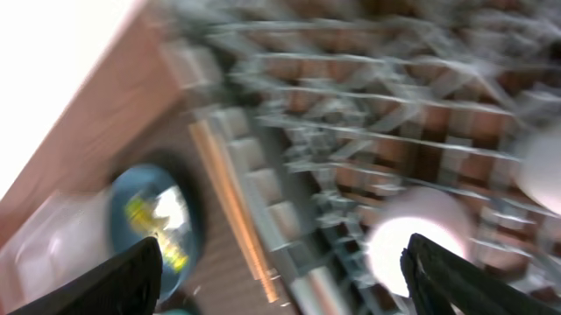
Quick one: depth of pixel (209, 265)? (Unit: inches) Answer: 16.7 in
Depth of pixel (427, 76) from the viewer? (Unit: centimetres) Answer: 26.4 cm
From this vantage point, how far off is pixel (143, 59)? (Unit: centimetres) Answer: 49.6 cm
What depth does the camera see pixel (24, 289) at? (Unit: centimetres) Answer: 60.1 cm
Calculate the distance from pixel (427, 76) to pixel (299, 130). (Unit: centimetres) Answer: 14.0 cm
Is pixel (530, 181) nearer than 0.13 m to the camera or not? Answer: no
